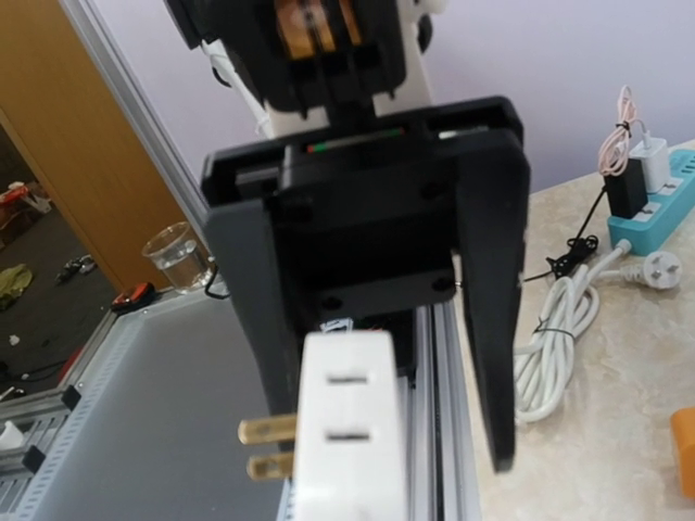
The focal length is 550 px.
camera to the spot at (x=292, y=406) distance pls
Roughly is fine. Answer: 5 in
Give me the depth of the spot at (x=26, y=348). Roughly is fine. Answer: 124 in
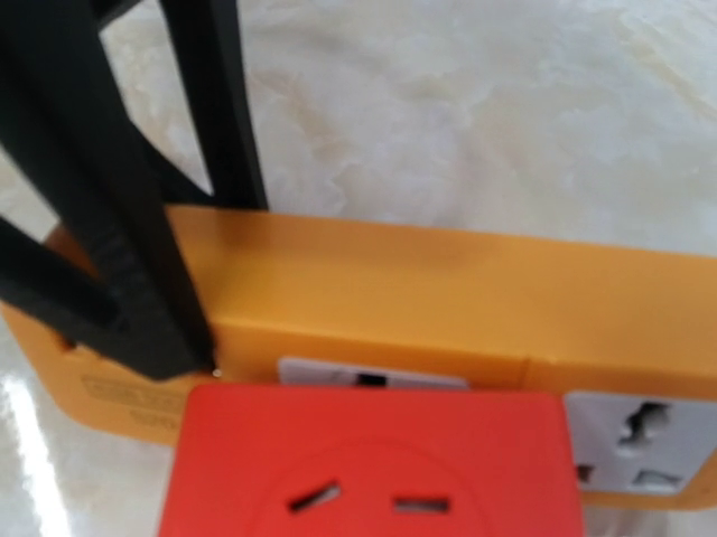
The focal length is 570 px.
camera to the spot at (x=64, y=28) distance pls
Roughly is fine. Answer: 2 in
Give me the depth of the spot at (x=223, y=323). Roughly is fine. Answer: 4 in
